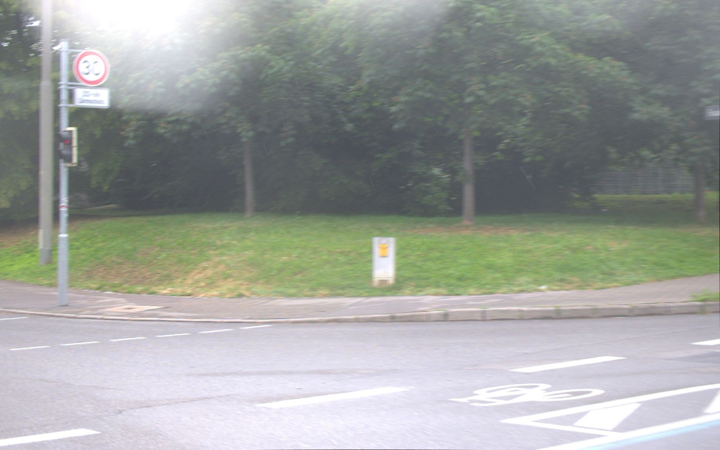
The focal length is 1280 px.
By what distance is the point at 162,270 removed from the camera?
83.6ft

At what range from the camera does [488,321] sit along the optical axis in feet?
58.5

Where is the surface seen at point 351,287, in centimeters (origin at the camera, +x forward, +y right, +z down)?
(2188, -11, 113)

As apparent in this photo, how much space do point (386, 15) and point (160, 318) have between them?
947 cm

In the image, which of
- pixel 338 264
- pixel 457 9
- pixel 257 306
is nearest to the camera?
pixel 257 306

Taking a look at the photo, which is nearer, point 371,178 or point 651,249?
point 651,249

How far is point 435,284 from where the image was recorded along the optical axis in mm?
21762

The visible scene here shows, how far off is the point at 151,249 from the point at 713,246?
38.3 ft

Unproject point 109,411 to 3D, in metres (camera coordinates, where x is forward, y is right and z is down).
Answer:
(10.26, -1.98, 1.52)

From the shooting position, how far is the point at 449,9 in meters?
25.4

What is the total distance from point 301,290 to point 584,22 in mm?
10060

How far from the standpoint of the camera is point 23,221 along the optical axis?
36.7 m

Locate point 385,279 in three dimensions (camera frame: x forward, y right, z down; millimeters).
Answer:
(21663, 467, 984)

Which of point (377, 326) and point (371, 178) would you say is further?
point (371, 178)

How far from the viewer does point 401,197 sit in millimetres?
33612

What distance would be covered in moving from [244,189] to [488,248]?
15.9 m

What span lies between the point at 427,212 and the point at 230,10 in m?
7.25

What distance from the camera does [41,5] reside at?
33.2 m

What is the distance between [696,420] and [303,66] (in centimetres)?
2078

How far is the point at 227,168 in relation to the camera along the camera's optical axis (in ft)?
124

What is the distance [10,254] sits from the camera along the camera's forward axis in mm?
32643

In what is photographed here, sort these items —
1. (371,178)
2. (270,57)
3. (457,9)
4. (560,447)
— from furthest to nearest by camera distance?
1. (371,178)
2. (270,57)
3. (457,9)
4. (560,447)

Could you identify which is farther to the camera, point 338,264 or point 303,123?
point 303,123
